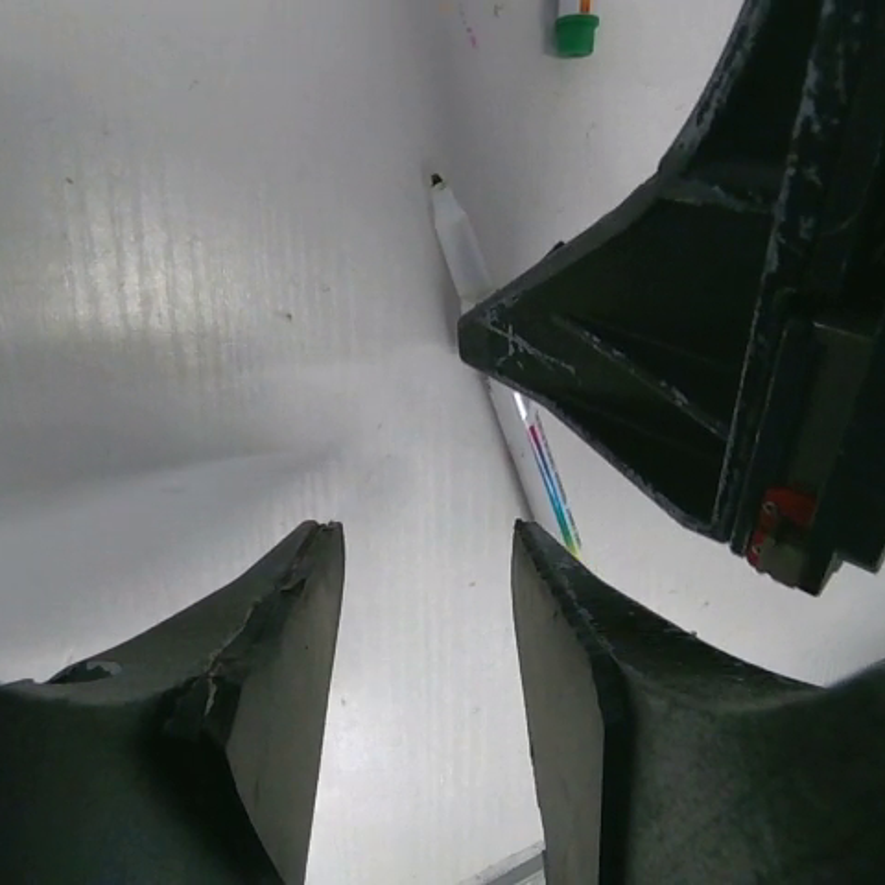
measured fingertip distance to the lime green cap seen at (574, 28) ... 5.0 inches.
